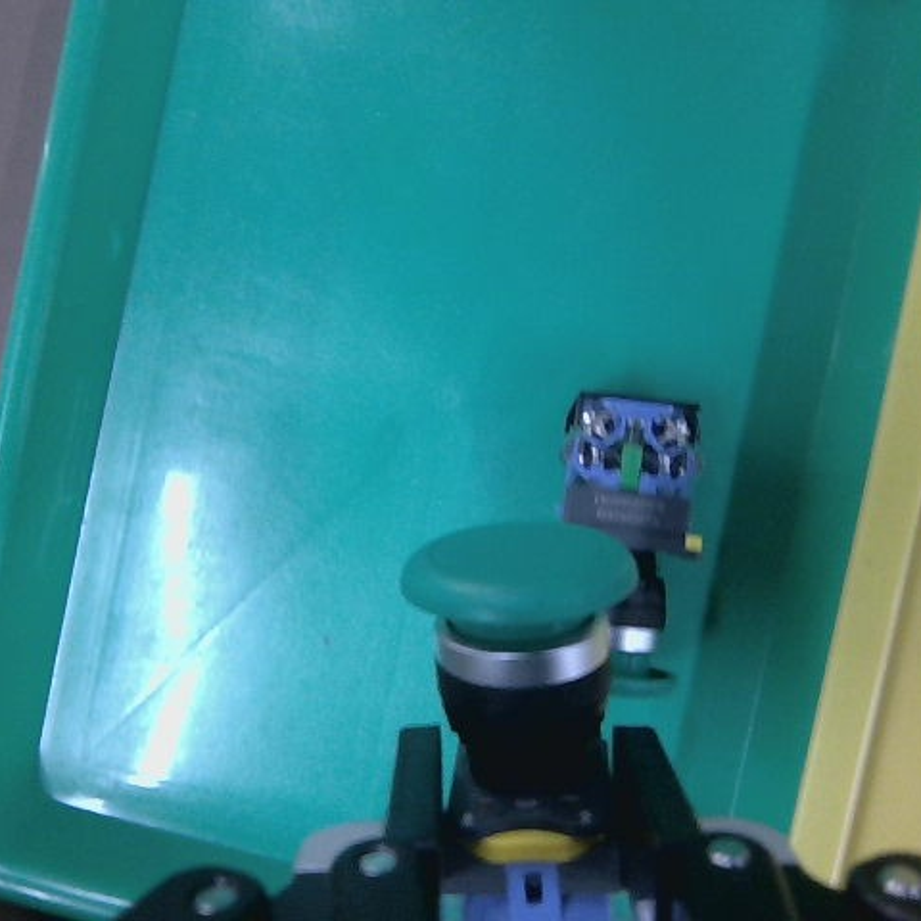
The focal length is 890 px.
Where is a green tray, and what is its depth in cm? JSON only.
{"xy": [325, 231], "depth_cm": 27.0}
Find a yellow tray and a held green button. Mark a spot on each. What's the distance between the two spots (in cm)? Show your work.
Yellow tray: at (918, 482), depth: about 22.8 cm
Held green button: at (515, 582), depth: about 14.1 cm
Offset in the image plane: about 10.9 cm
Depth offset = 22.8 - 14.1 = 8.7 cm
Distance = sqrt(offset in the image plane^2 + depth offset^2) = sqrt(10.9^2 + 8.7^2) = 13.9 cm
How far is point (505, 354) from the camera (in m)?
0.266
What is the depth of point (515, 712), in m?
0.137
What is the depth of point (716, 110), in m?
0.259
